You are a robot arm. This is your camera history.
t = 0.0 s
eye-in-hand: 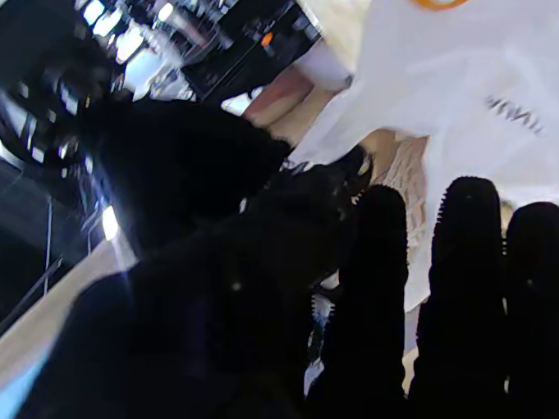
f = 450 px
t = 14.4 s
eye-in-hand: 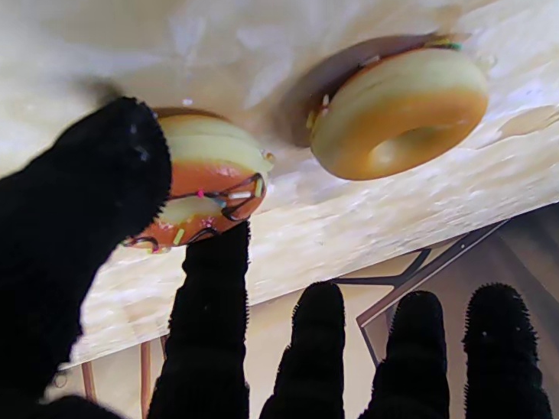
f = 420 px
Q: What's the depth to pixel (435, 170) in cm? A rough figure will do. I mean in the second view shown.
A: Looks like 22 cm.
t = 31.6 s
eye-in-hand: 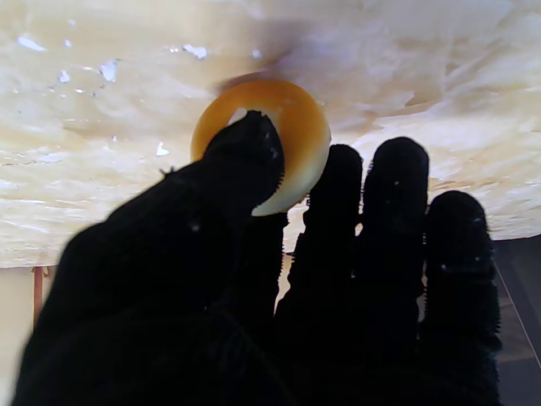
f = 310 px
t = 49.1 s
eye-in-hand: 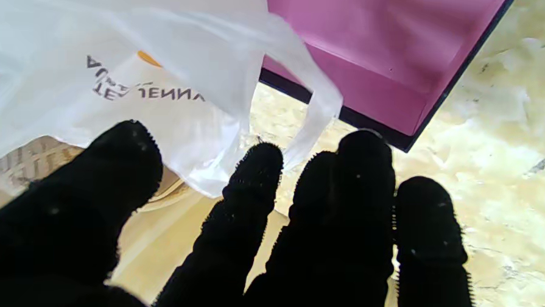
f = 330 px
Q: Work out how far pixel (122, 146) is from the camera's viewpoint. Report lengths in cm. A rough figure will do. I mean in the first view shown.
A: Approximately 22 cm.
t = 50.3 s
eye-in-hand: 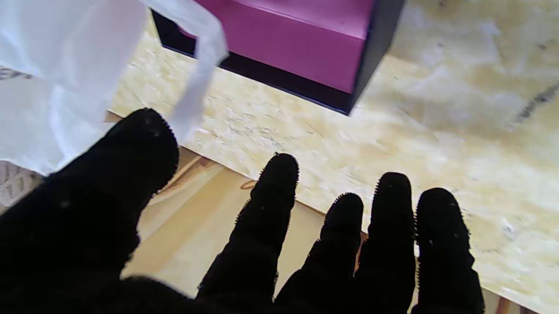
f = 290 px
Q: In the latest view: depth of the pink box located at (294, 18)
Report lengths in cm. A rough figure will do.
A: I'd estimate 21 cm.
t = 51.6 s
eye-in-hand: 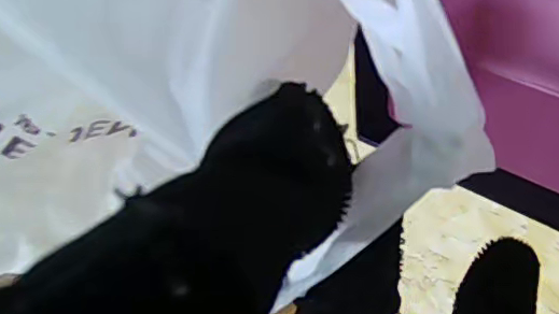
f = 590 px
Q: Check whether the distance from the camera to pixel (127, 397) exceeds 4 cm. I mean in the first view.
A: Yes
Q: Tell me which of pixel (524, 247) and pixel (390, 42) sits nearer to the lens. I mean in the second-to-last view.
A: I'd say pixel (390, 42).
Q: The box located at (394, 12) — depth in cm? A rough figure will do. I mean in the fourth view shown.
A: Estimated at 24 cm.
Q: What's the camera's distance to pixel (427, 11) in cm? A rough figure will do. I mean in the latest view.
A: Depth: 10 cm.
